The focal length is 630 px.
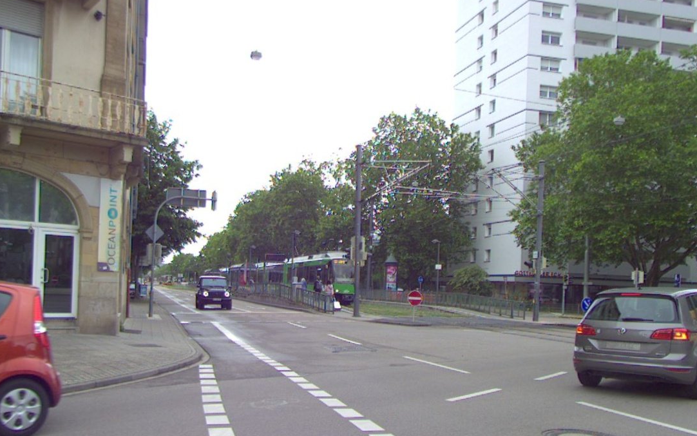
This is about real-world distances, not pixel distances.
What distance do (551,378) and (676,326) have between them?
76.1 inches

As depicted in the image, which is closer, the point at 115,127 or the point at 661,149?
the point at 115,127

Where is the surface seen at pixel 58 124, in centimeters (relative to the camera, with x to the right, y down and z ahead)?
(-647, -203, 1382)

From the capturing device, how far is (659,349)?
928 cm

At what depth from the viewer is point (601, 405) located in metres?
8.10

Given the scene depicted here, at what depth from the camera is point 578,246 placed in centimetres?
6449

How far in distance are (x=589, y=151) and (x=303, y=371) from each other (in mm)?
43209

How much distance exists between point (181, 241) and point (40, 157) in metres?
31.7

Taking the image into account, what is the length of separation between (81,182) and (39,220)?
134 centimetres

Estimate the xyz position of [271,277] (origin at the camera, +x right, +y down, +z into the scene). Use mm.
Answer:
(-5778, 4265, 46738)

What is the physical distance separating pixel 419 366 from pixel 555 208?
52763mm

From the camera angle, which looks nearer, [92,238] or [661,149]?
[92,238]

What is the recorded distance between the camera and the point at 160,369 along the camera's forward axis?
33.1 ft

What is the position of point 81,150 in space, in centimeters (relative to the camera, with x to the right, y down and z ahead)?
(-649, -159, 1500)

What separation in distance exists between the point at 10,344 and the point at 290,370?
5150 millimetres

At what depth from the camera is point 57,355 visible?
6.12 m

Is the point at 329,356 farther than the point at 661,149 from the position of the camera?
No

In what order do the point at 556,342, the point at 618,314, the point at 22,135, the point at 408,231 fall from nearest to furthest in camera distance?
the point at 618,314
the point at 22,135
the point at 556,342
the point at 408,231

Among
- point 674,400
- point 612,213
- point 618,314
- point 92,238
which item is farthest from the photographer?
point 612,213

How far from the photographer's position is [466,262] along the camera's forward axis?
66.0m

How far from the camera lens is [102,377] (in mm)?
6545

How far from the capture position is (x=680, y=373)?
9.38 meters

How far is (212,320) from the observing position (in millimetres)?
22207
